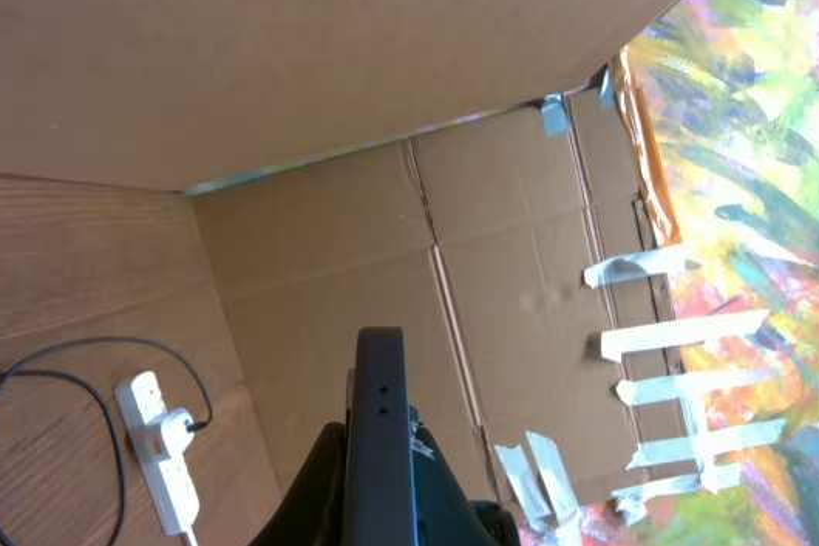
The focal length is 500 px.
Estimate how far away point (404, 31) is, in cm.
44.2
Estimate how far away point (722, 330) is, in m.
0.958
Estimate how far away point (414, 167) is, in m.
0.944
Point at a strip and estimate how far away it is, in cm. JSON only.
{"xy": [683, 331], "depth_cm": 96.0}
